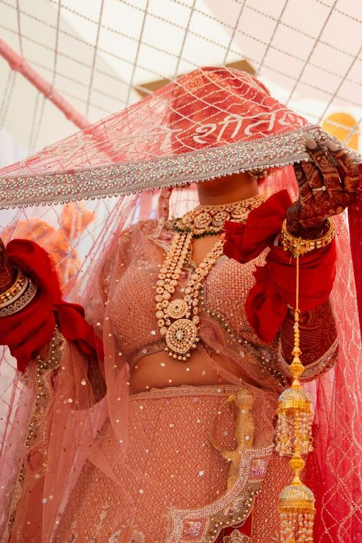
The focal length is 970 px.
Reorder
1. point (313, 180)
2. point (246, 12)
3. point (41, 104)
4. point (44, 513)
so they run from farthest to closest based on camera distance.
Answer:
point (41, 104) → point (246, 12) → point (44, 513) → point (313, 180)

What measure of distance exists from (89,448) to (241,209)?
2.29 ft

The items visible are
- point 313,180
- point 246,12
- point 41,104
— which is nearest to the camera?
point 313,180

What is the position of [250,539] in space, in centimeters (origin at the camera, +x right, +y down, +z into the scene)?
(15, 56, 207)

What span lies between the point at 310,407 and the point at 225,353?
0.36m

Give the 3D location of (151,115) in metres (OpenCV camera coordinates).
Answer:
(-0.07, -0.39, 2.40)

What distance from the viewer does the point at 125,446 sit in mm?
2186

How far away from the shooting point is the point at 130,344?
2314 millimetres

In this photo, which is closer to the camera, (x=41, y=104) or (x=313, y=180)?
(x=313, y=180)

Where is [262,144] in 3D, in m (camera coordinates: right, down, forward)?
(0.17, -0.26, 1.97)

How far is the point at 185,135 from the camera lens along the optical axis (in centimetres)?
222

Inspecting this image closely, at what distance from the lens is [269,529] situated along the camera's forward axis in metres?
2.11

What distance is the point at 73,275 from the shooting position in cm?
265

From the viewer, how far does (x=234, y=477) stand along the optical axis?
2078 millimetres

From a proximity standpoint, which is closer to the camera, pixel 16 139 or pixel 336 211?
pixel 336 211

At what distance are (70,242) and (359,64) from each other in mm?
1238

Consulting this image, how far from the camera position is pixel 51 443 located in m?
2.31

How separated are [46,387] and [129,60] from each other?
4.71 feet

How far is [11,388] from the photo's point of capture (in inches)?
101

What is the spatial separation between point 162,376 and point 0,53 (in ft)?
4.26

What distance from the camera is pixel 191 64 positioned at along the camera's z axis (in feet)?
11.3

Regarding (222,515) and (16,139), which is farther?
(16,139)

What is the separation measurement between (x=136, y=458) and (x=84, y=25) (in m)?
1.96
